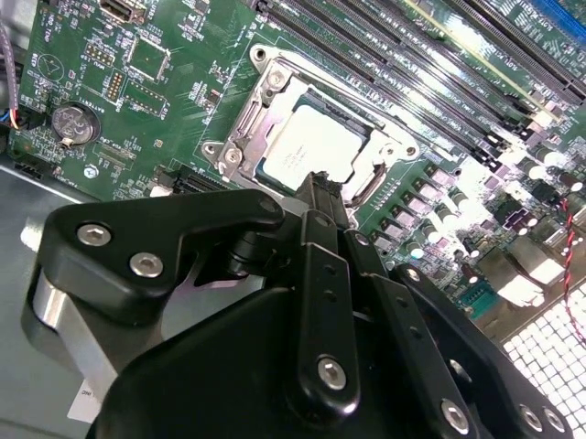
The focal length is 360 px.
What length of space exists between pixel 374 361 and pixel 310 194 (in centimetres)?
8.0

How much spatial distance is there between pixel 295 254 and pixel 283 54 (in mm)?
109

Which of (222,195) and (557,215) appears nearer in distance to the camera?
(222,195)

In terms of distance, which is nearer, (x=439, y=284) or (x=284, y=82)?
(x=284, y=82)

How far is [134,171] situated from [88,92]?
1.79 inches

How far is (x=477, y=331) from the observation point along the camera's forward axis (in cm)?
10.7

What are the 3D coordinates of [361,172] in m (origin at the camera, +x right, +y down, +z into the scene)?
(0.038, -0.024, 0.197)

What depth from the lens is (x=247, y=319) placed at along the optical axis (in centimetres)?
7.8

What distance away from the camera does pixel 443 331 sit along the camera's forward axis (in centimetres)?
10.5

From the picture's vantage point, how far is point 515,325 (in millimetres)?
223

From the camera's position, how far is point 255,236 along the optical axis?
0.109 metres

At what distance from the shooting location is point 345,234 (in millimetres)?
129

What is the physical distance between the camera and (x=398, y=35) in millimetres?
166

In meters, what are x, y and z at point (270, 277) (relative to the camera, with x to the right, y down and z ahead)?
(-0.006, 0.019, 0.111)

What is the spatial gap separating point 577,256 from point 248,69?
211 mm

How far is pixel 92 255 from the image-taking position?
2.70 inches

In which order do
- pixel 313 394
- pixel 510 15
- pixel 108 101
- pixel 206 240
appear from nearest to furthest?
pixel 313 394, pixel 206 240, pixel 510 15, pixel 108 101
